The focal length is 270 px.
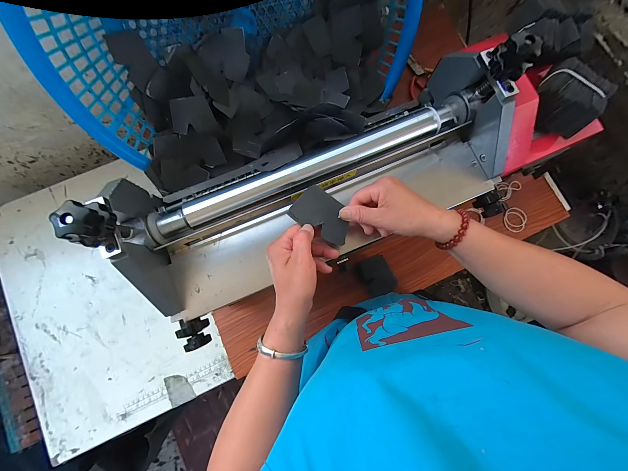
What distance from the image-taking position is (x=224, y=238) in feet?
1.288

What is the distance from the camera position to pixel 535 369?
179mm

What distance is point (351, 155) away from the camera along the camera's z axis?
0.382 m

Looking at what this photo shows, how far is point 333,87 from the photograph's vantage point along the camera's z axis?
1.653ft

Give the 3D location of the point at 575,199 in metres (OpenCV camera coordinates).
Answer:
(1.040, -0.146, 1.065)

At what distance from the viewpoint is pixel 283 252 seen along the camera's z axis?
1.017 feet

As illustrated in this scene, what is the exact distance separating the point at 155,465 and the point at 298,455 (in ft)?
4.707

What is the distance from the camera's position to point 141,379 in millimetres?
535

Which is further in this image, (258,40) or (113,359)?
(113,359)

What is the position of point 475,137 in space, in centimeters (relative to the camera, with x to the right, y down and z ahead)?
(24.9, -15.1, 41.3)

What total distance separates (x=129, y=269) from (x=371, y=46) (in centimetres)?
53.7

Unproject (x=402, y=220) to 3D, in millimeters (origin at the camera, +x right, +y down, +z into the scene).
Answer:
(105, -18, 318)

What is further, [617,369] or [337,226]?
[337,226]

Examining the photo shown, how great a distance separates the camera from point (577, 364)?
0.183m

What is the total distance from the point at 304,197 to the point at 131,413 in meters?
0.560

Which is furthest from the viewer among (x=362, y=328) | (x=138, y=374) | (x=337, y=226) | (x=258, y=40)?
(x=138, y=374)

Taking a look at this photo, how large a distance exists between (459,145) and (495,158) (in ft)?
0.193

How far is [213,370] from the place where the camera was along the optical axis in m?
0.547

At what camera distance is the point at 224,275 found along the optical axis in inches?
15.18

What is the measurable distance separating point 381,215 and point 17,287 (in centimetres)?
75.1

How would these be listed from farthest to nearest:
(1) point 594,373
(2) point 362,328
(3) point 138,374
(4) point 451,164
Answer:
(3) point 138,374 → (4) point 451,164 → (2) point 362,328 → (1) point 594,373
